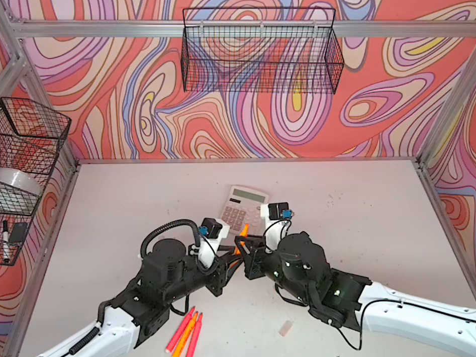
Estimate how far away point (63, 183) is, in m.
1.222
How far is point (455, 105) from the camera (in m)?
1.112
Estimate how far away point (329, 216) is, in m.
1.115
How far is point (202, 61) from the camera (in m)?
1.020
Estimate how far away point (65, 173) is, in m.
1.243
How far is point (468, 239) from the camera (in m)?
1.066
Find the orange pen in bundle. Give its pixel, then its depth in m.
(190, 325), 0.869 m
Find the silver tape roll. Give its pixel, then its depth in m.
(8, 190), 0.710 m
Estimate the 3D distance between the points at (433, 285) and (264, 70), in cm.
73.6
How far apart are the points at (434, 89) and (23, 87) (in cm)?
117.6
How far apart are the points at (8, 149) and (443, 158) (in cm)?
122.8
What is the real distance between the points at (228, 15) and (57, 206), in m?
0.771
